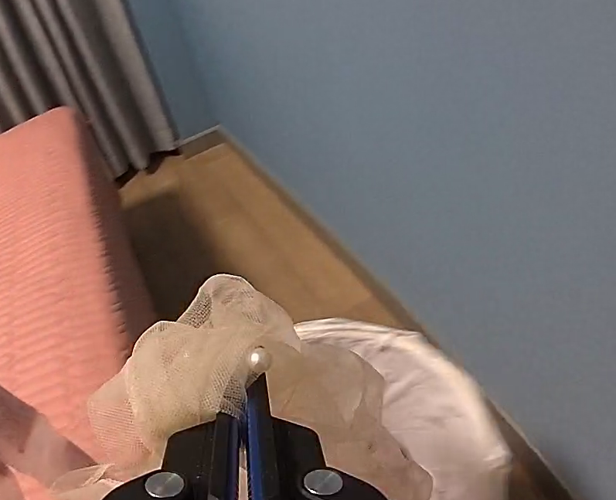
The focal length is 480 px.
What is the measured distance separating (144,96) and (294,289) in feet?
3.231

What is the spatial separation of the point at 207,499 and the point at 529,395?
0.756m

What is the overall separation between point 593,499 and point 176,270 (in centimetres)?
115.1

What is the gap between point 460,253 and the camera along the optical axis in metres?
0.739

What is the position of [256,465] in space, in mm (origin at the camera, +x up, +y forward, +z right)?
(-41, 85, -9)

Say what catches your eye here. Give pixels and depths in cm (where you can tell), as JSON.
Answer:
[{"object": "mesh pouch", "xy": [209, 365]}, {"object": "lined bin", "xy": [441, 420], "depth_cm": 36.4}]

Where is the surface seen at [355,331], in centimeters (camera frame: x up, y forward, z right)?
(-6.7, 39.1, 4.0)

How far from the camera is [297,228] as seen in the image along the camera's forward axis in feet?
4.362

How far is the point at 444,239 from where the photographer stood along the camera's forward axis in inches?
30.06

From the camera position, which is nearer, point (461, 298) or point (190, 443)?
point (190, 443)

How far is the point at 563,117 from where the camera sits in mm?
433

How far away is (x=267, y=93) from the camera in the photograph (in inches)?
45.95

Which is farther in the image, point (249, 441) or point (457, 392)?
point (457, 392)

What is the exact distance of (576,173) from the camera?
45.3 cm

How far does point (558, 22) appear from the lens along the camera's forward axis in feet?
1.231

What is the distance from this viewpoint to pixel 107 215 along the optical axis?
727 mm

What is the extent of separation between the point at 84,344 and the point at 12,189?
512 millimetres

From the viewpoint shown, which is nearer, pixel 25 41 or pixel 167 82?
pixel 25 41
